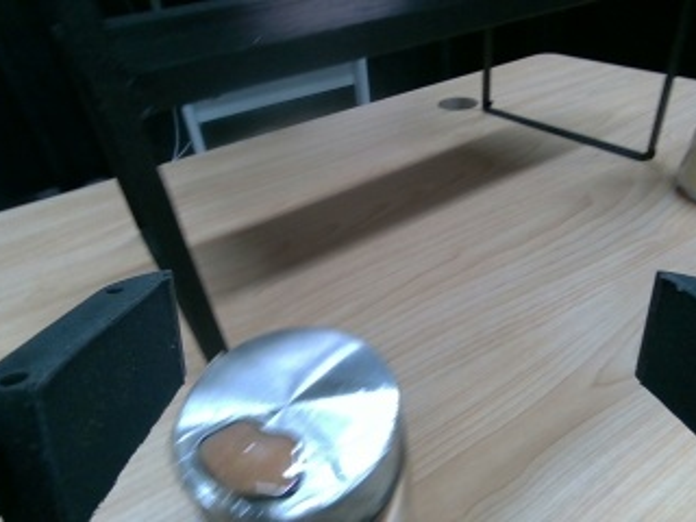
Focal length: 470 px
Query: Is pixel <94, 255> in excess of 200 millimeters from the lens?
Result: Yes
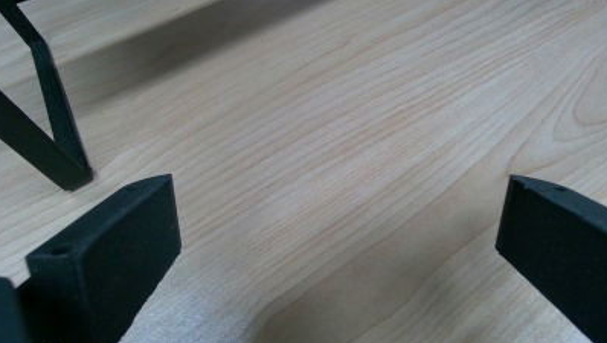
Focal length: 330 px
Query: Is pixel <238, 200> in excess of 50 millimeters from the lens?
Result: Yes
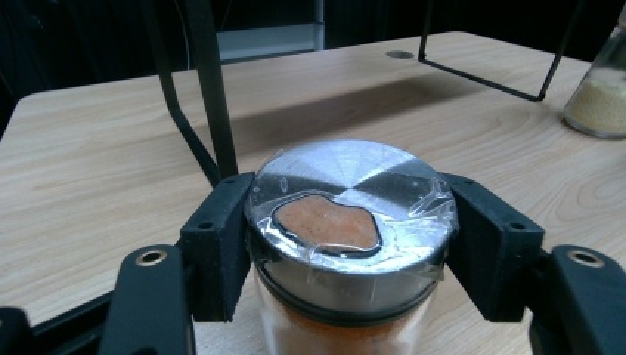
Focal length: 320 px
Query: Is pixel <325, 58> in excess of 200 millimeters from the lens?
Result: Yes
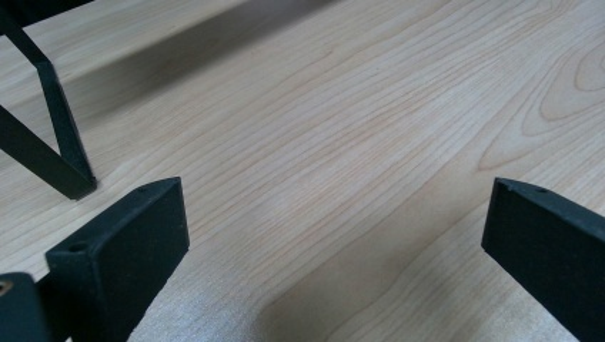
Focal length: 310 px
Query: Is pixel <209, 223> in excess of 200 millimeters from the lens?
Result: No
